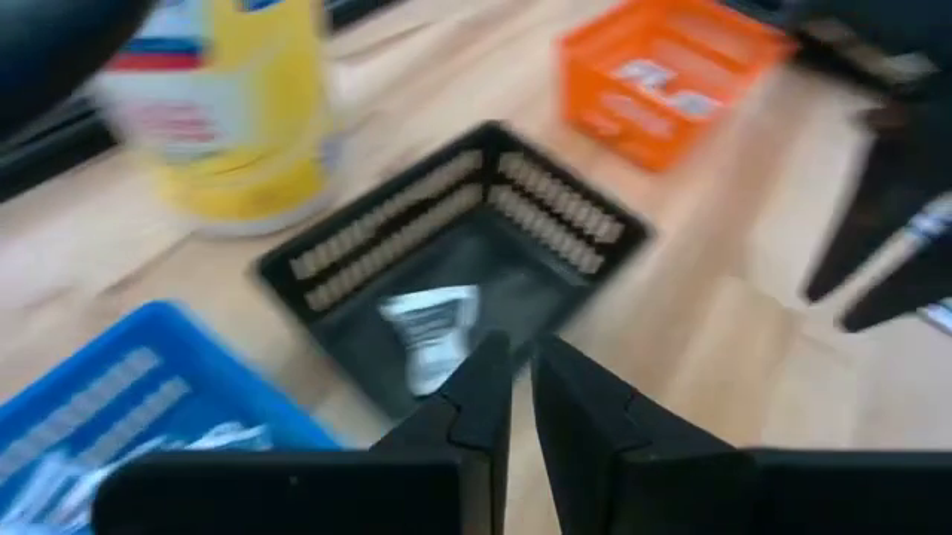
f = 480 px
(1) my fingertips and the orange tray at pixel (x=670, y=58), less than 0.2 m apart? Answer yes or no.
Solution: No
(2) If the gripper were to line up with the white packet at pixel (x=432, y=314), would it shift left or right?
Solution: left
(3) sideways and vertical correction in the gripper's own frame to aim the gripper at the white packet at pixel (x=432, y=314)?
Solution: The gripper should go 0.035 m to the left and 0.052 m down.
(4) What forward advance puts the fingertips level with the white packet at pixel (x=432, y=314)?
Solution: Still 0.135 m.
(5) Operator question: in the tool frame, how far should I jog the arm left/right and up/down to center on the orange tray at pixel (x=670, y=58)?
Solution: Aligning the claw with the orange tray at pixel (x=670, y=58) in the gripper's own frame takes 0.156 m to the right and 0.088 m up.
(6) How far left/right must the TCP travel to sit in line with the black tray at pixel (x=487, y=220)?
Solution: Maybe 0.006 m to the left.
